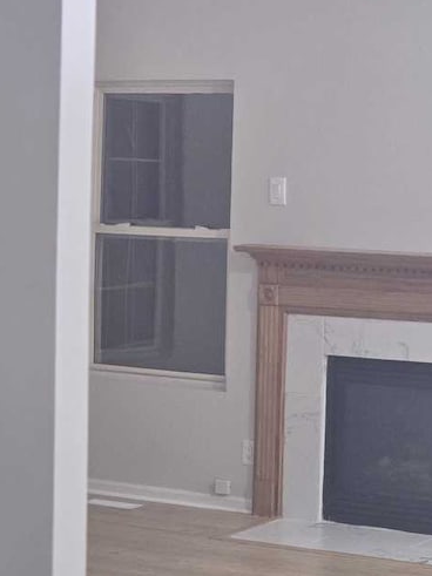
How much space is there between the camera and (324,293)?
723cm

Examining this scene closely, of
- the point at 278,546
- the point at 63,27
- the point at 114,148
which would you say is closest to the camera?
the point at 63,27

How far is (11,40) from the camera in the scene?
2.83 meters

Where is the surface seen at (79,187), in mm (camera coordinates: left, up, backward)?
(264, 195, -2868)

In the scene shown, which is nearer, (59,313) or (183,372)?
(59,313)

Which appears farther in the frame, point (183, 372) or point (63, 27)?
point (183, 372)

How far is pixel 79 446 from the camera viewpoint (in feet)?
9.55

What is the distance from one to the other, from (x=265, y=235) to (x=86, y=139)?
4.58m

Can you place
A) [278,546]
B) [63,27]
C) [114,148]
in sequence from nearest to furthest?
[63,27], [278,546], [114,148]

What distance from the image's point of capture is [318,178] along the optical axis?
287 inches

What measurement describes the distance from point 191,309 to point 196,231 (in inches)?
16.2

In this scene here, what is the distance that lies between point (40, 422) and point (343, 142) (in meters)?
4.58

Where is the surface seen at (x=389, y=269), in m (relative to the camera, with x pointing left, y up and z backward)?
(-0.82, 0.09, -7.04)

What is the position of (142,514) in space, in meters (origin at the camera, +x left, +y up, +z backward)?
(0.37, -1.13, -7.43)

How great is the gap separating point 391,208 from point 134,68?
1.62 m

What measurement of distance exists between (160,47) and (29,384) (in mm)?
5039

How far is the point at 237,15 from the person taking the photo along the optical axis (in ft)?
24.5

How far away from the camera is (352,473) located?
23.9 feet

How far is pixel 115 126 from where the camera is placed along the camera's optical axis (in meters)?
8.02

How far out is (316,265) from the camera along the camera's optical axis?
7207 millimetres

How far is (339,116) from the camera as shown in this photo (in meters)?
7.23

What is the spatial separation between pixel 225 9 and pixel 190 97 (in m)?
0.52
